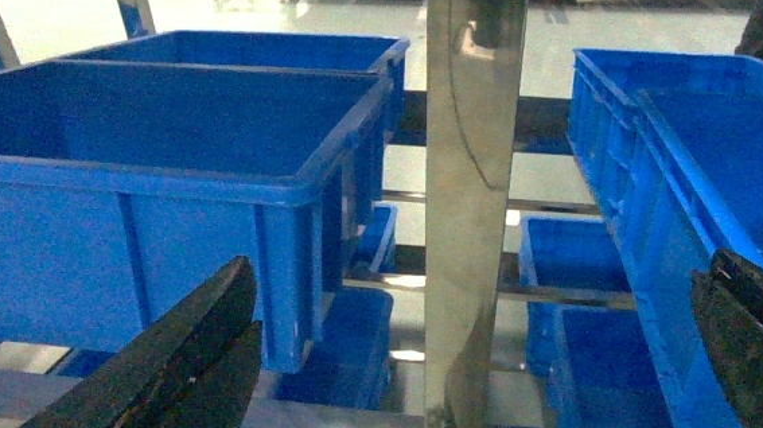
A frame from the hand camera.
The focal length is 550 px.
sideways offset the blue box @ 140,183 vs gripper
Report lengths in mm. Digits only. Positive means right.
-205
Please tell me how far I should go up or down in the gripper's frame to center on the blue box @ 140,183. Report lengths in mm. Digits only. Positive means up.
-140
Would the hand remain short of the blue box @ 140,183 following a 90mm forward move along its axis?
yes
